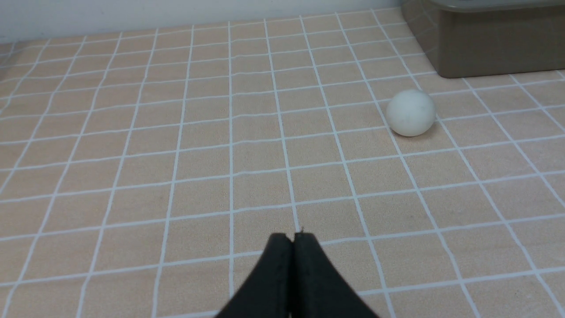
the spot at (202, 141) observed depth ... 364 mm
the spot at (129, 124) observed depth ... 385 mm
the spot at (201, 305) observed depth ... 248 mm
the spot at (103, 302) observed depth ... 252 mm
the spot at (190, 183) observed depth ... 325 mm
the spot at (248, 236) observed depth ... 285 mm
